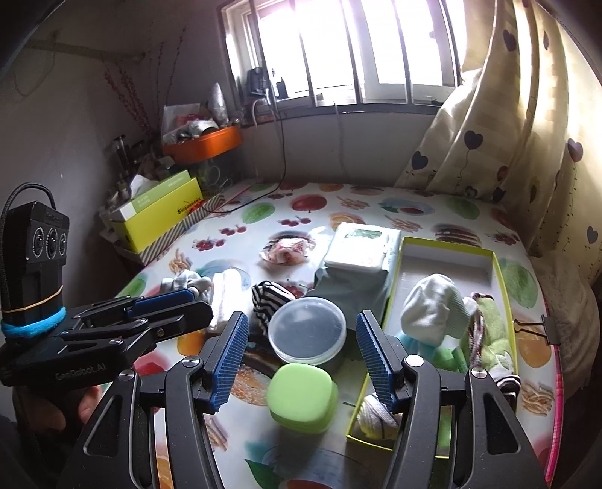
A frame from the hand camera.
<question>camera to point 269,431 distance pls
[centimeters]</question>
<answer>17.2 cm.</answer>
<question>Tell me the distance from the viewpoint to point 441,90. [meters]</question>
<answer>0.423 m.</answer>
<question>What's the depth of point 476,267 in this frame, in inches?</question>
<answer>10.9 in.</answer>
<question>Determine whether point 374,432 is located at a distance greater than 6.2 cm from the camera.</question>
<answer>Yes.</answer>
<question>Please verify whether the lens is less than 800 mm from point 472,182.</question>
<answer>Yes.</answer>
